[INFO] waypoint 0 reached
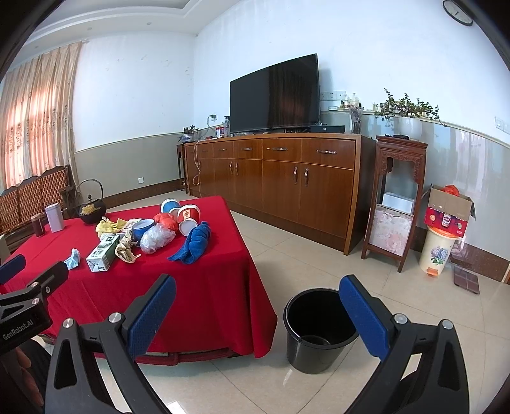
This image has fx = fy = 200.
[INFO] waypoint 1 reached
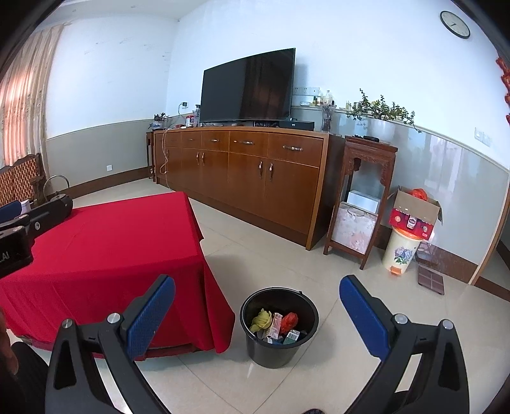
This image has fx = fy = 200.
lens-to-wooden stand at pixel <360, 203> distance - 118.8 centimetres
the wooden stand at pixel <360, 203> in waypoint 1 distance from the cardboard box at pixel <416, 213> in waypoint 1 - 40.0 centimetres
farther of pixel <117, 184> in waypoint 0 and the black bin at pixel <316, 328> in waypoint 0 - pixel <117, 184> in waypoint 0
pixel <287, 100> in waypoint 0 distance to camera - 148.9 centimetres
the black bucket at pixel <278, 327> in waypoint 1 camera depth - 61.3 centimetres
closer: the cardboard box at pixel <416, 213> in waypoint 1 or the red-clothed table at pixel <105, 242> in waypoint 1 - the red-clothed table
